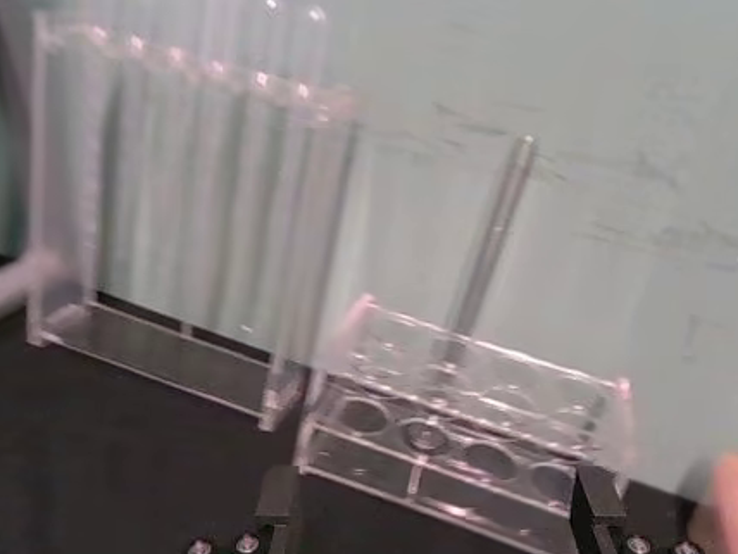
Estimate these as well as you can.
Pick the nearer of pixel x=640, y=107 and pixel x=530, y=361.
Should be pixel x=640, y=107.
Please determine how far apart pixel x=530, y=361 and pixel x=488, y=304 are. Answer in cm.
Approximately 4.2 cm.
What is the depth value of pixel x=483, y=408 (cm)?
About 40.4 cm.
